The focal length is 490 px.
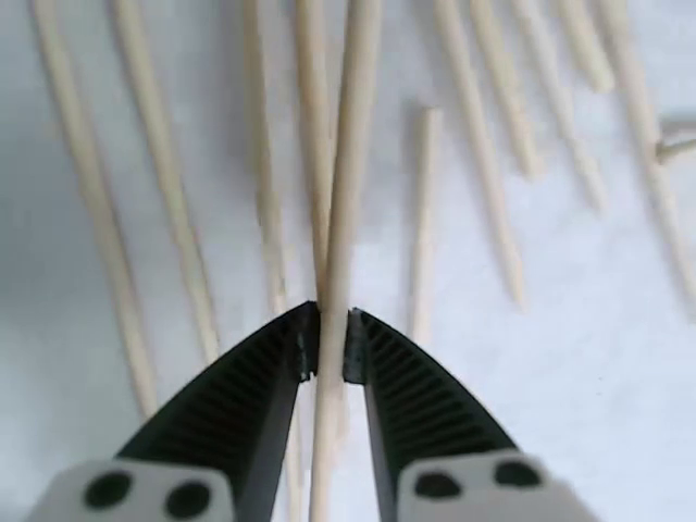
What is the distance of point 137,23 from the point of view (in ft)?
0.389

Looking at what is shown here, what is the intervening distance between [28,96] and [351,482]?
0.153 m

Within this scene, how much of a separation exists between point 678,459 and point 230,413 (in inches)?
6.73

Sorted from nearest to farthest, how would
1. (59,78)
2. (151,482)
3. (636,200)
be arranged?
(151,482), (59,78), (636,200)

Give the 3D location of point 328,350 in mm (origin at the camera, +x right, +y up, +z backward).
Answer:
(-8, -25, -136)

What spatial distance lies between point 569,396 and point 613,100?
0.313ft

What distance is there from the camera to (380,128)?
131 millimetres

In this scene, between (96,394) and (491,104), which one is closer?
(491,104)

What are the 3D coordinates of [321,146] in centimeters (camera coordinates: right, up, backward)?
(-1.0, 3.1, -13.2)

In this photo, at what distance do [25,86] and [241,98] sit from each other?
2.12 inches

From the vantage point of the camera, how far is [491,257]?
0.482 feet

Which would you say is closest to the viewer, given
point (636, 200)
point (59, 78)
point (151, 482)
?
point (151, 482)

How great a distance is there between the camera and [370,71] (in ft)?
0.412

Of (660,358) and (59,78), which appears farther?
(660,358)

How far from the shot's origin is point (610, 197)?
0.467ft

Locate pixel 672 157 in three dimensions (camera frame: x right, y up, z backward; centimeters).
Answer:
(8.8, 2.9, -13.8)

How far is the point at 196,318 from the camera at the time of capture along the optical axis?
0.149 m

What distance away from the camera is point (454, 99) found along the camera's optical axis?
0.426 feet

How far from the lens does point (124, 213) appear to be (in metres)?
0.136

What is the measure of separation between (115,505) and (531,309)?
4.89 inches

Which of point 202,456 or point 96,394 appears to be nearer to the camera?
point 202,456

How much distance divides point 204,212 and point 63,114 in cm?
4.2

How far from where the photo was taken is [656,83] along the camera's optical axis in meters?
0.131
